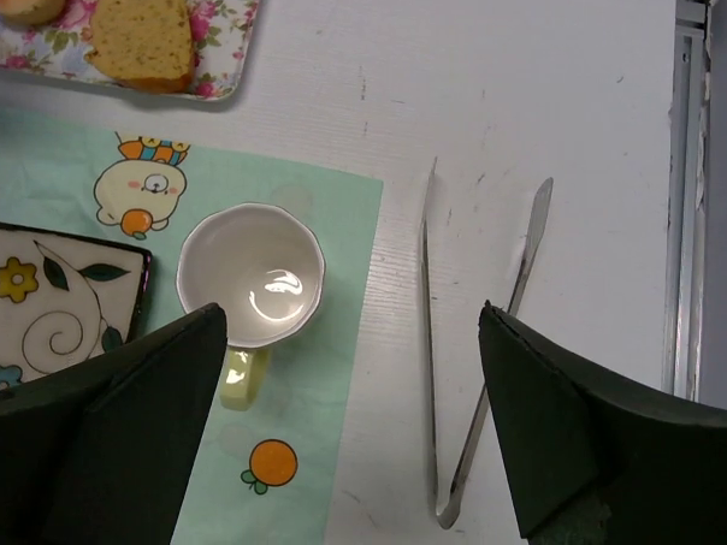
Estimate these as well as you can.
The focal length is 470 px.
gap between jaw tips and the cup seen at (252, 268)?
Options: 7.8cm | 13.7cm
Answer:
13.7cm
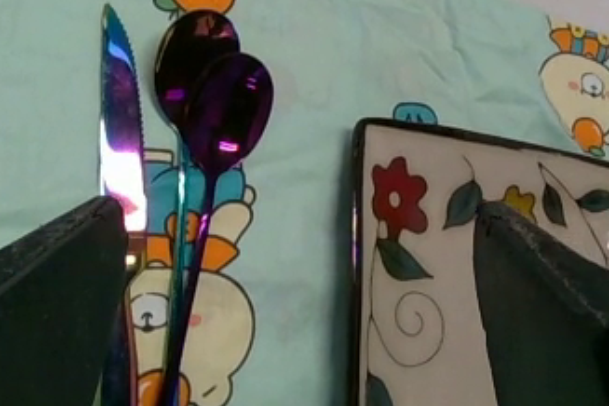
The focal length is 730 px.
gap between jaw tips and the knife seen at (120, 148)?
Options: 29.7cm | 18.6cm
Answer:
18.6cm
